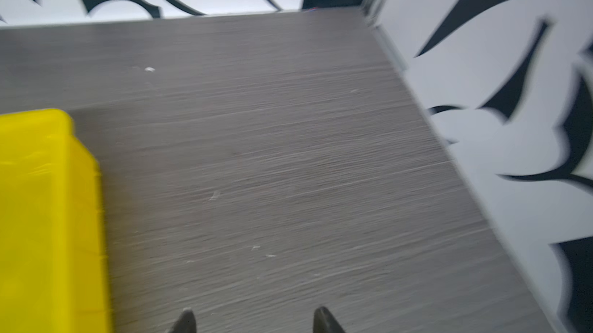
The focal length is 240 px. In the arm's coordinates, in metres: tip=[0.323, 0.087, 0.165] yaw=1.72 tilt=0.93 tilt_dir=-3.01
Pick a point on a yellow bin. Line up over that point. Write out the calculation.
Yellow bin: pixel (19, 328)
Spot straight below the gripper: (256, 309)
Gap right in the picture ≈ -0.205 m
Gap up in the picture ≈ -0.012 m
Picture right, in the arm's axes = (cos(yaw), sin(yaw)) = (cos(1.72), sin(1.72)) = (-0.149, 0.989)
Picture up, in the arm's axes = (-sin(yaw), cos(yaw)) = (-0.989, -0.149)
Move = gap right * picture right + gap up * picture up = -0.205 * (-0.149, 0.989) + (-0.012) * (-0.989, -0.149) = (0.042, -0.201) m
Goal = tip + move = (0.323, 0.087) + (0.042, -0.201) = (0.365, -0.114) m
Length of the move = sqrt(0.042^2 + (-0.201)^2) = 0.205 m
Lined up before the move (within 0.02 m)? 0.205 >= 0.02, so no
